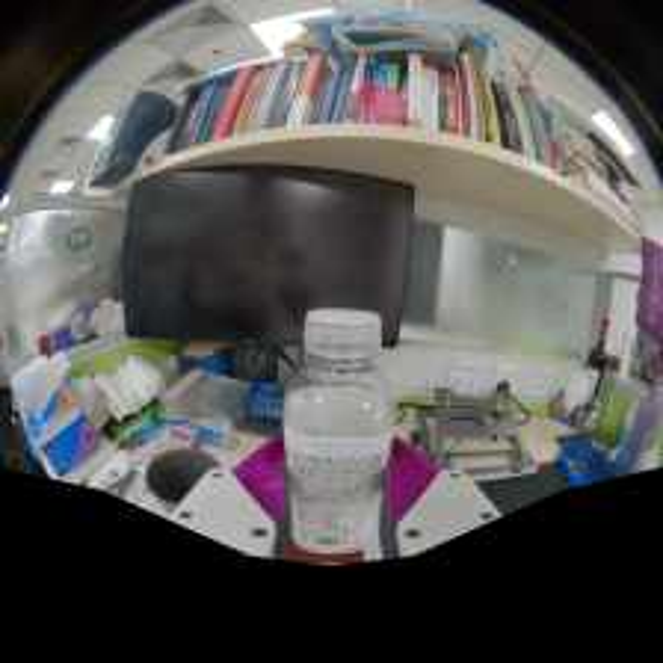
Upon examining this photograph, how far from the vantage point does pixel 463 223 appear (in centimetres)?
48.8

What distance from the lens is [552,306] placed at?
473mm

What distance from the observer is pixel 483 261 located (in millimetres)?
499

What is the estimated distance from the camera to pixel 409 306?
0.561 meters

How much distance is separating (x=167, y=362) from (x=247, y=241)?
357 mm

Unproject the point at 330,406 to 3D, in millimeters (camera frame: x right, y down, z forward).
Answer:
(-1, 29, 95)

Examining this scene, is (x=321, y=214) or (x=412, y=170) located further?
(x=321, y=214)

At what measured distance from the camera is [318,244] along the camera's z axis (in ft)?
1.416

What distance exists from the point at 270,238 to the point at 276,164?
13.9cm

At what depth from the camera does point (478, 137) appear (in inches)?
9.55

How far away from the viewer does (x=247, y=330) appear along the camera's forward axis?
0.455 m

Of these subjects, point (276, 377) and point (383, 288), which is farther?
point (276, 377)

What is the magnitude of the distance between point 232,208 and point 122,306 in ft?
0.992

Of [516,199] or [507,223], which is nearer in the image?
[516,199]

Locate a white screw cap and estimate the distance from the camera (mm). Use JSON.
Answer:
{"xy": [344, 335], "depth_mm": 98}

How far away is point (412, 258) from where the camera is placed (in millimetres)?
536

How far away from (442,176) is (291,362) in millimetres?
472

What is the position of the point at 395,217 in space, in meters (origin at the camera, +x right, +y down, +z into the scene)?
(0.114, -0.207, 0.436)
